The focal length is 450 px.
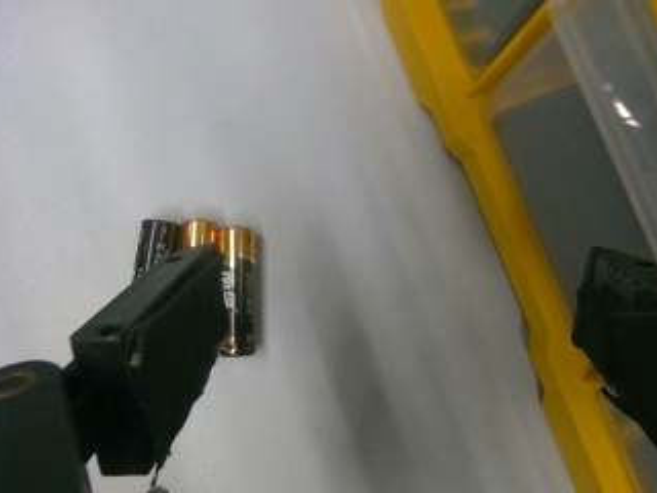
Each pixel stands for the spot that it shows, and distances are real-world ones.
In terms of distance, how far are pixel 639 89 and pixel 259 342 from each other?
0.15 metres

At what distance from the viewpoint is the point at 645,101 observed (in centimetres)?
9.7

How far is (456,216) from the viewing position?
198 mm

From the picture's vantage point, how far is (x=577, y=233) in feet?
0.48

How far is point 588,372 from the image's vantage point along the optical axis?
0.17 metres

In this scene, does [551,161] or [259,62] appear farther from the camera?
[259,62]

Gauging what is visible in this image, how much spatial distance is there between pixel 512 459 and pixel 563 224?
105 millimetres

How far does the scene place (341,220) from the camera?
19.2 cm

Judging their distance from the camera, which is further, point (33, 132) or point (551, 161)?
point (33, 132)

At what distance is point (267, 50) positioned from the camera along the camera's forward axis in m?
0.20

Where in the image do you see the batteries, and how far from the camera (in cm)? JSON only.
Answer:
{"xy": [241, 288], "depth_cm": 17.5}

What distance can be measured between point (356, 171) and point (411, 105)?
0.04 m

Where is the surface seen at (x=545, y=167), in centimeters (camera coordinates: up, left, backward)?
(2.8, -7.6, -15.1)

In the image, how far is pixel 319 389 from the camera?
18.3 cm

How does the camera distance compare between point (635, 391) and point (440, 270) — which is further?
point (440, 270)

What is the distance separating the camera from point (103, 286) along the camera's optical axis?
0.589 feet

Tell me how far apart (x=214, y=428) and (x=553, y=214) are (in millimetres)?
152

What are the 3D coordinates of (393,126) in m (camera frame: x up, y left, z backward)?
(0.054, -0.029, -0.200)
